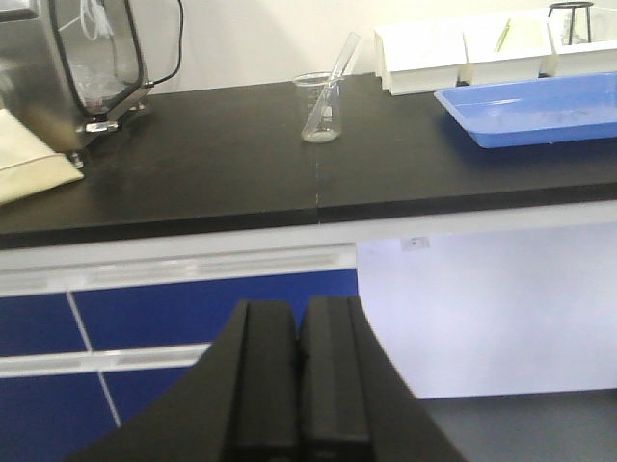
distance camera the spot at <427, 320>
No need to be exact. Tell me briefly. Answer: 109 centimeters.
Tell me the distance between the camera and the spot at <492, 177>. No need to be exact. Answer in a sentence. Answer: It's about 58 centimeters away.
Give me the range from the camera to the spot at <344, 156>. No need to be exact. Tell me briefly. Answer: Approximately 70 centimeters.
